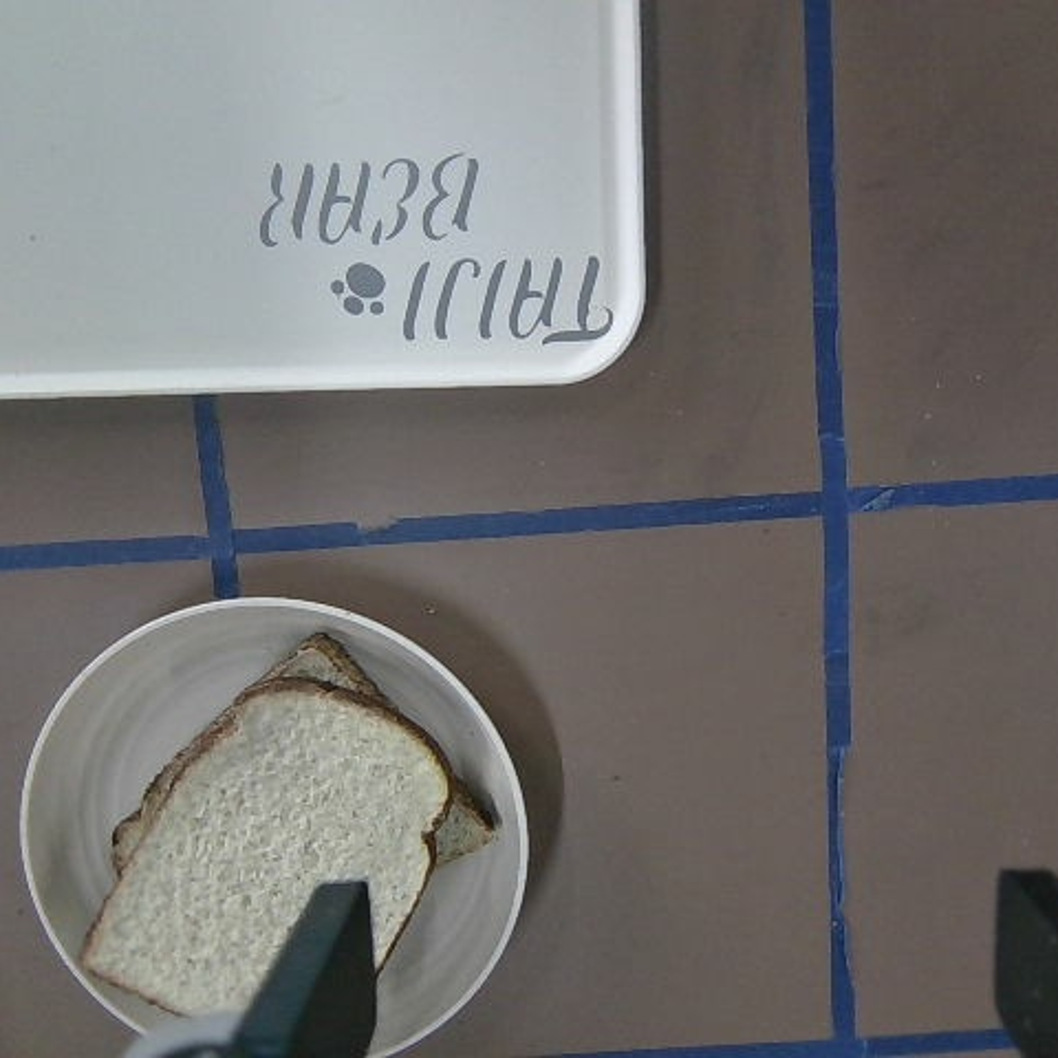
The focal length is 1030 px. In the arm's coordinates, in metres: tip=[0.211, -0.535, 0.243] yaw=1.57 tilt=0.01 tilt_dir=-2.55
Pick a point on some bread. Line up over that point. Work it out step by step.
Bread: at (311, 783)
Spot straight below the gripper: (638, 609)
Offset right in the picture ≈ -0.125 m
Offset up in the picture ≈ -0.057 m
Picture right, in the arm's axes = (cos(yaw), sin(yaw)) = (cos(1.57), sin(1.57)) = (0.001, 1.000)
Picture up, in the arm's axes = (-sin(yaw), cos(yaw)) = (-1.000, 0.001)
Move = offset right · picture right + offset up · picture up = -0.125 · (0.001, 1.000) + (-0.057) · (-1.000, 0.001) = (0.057, -0.125) m
Target = tip + move = (0.211, -0.535) + (0.057, -0.125) = (0.268, -0.660) m
Distance to move = √(0.057² + (-0.125)²) = 0.137 m
Lined up before moving (within 0.02 m)? 0.137 ≥ 0.02, so no
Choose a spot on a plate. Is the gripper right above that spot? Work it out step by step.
Plate: at (159, 684)
Spot straight below the gripper: (638, 609)
Offset right in the picture ≈ -0.190 m
Offset up in the picture ≈ -0.023 m
Picture right, in the arm's axes = (cos(yaw), sin(yaw)) = (cos(1.57), sin(1.57)) = (0.001, 1.000)
Picture up, in the arm's axes = (-sin(yaw), cos(yaw)) = (-1.000, 0.001)
Move = offset right · picture right + offset up · picture up = -0.190 · (0.001, 1.000) + (-0.023) · (-1.000, 0.001) = (0.023, -0.190) m
Target = tip + move = (0.211, -0.535) + (0.023, -0.190) = (0.234, -0.725) m
Distance to move = √(0.023² + (-0.190)²) = 0.191 m
Lined up (within 0.02 m)? 0.191 ≥ 0.02, so no
